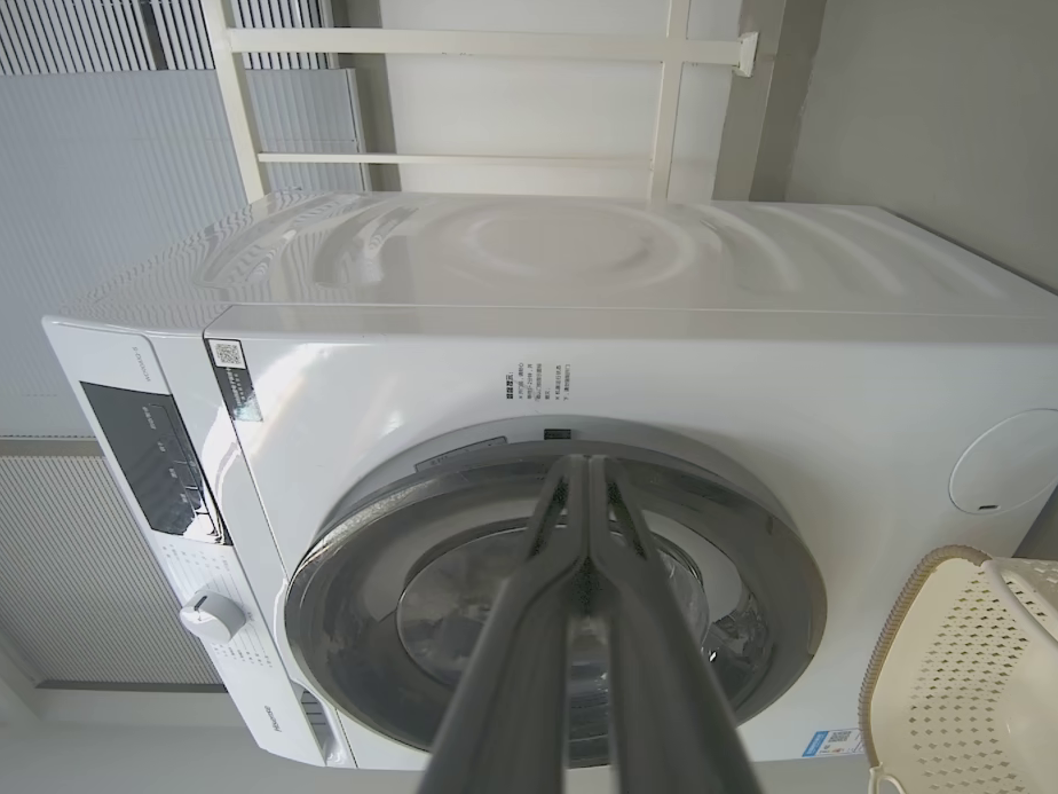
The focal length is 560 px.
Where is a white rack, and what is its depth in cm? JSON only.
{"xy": [670, 50], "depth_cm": 94.6}
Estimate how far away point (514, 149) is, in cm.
104.9
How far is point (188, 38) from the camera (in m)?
0.878
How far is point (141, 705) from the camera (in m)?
1.633
